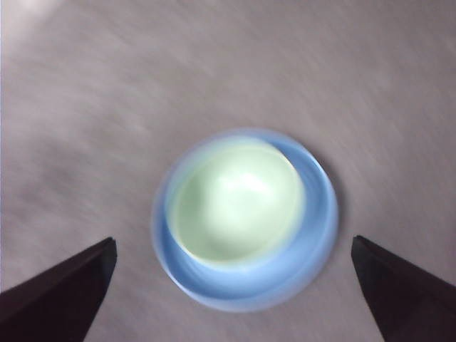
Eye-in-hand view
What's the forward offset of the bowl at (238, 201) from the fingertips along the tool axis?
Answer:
23.7 centimeters.
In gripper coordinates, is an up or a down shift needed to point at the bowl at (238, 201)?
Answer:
Down.
